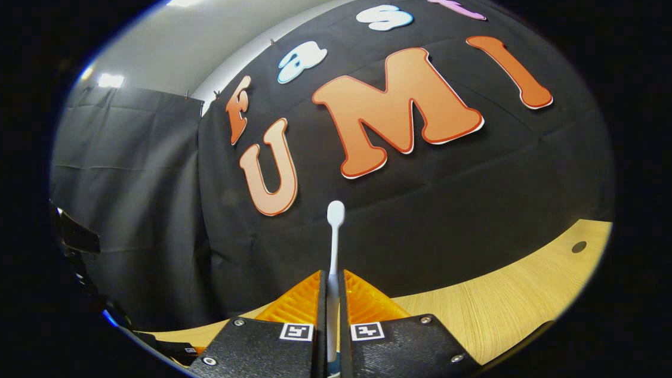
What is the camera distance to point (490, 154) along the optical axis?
0.968 feet

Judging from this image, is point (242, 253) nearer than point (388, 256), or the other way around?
point (388, 256)

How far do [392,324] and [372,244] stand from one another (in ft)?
1.31

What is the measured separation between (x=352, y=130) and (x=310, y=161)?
0.16 m

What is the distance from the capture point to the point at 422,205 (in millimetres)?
383

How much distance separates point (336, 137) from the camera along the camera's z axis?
0.48 metres

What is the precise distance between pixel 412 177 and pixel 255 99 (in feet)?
2.37

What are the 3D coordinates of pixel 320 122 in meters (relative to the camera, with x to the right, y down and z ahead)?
(-0.042, -0.211, 0.502)

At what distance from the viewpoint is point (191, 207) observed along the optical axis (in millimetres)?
712

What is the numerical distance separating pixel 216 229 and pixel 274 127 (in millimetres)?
561

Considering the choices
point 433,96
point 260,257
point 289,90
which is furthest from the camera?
point 260,257

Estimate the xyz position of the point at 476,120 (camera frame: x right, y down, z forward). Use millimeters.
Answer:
(299, -166, 298)

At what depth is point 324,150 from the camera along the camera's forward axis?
1.640ft

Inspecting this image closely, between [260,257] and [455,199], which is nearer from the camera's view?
[455,199]

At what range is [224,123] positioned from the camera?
83.8cm

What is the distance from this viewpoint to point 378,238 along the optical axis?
43.8 cm

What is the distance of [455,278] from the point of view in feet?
1.11

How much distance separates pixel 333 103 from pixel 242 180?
1.704 feet

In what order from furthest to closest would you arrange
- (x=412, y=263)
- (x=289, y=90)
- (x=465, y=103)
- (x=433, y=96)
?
(x=289, y=90) > (x=412, y=263) > (x=433, y=96) > (x=465, y=103)

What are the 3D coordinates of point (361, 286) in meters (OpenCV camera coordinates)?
(0.017, 0.074, 0.112)

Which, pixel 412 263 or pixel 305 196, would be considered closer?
pixel 412 263

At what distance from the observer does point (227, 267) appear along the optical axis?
0.67 meters

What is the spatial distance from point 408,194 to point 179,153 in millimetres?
1087
